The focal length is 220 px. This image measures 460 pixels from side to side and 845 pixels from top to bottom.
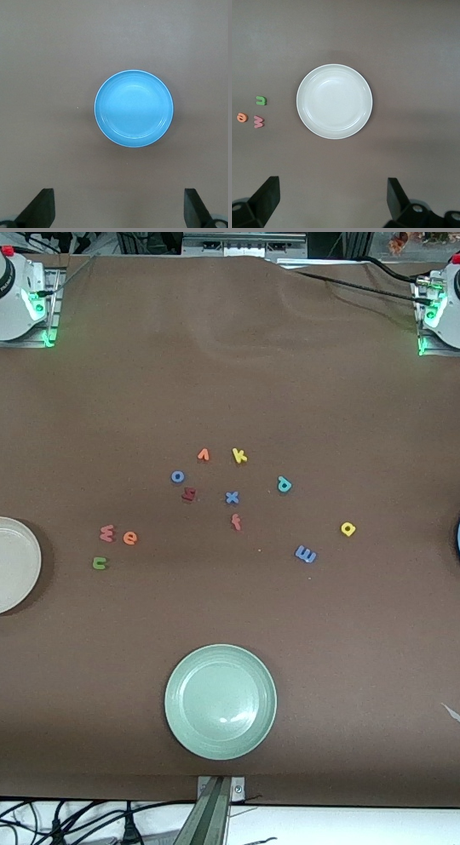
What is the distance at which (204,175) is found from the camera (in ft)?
1.911

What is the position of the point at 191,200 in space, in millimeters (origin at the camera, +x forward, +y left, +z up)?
(129, -46, -52)

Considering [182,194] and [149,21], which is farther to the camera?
[182,194]

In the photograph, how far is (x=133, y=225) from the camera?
0.639m

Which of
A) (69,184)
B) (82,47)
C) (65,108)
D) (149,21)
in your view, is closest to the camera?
(149,21)

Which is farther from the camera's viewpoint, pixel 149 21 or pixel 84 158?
pixel 84 158

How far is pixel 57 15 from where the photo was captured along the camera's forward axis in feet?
1.809

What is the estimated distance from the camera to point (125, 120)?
0.573m

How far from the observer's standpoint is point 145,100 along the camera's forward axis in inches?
21.97

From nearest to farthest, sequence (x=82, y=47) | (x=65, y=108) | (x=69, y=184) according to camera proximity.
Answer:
1. (x=82, y=47)
2. (x=65, y=108)
3. (x=69, y=184)

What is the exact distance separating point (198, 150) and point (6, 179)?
21.49 inches

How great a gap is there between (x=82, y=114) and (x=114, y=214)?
30.5cm

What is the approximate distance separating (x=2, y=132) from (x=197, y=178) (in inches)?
21.68

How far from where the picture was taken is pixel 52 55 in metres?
0.574

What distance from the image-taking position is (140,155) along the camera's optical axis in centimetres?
59.5

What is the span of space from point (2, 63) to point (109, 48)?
285 mm

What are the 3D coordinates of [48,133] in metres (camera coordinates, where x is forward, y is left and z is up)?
(0.617, 0.178, -0.052)

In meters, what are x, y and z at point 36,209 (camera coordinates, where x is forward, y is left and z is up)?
(0.128, 0.043, -0.053)

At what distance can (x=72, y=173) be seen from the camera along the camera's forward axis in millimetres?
630

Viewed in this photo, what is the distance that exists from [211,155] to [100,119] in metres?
0.309

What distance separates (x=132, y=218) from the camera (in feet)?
2.083

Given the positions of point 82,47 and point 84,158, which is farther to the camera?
point 84,158

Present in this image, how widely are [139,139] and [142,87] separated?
0.133 meters
